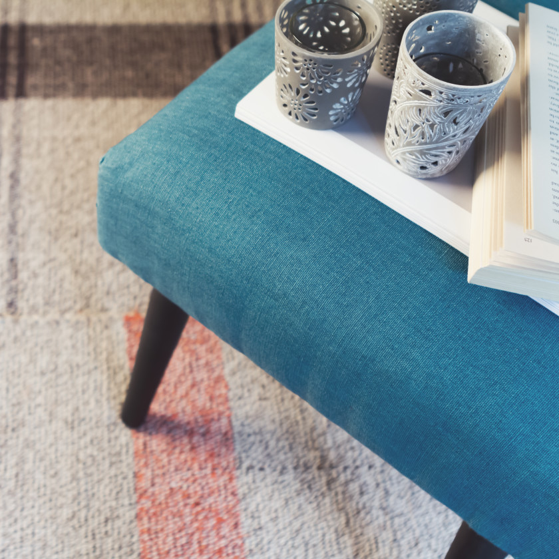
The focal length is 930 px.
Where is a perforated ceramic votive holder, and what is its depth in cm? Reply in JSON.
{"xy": [444, 90], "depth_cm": 56.7}
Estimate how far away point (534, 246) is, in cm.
56.7
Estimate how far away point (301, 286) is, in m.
0.607
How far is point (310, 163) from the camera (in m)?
0.646
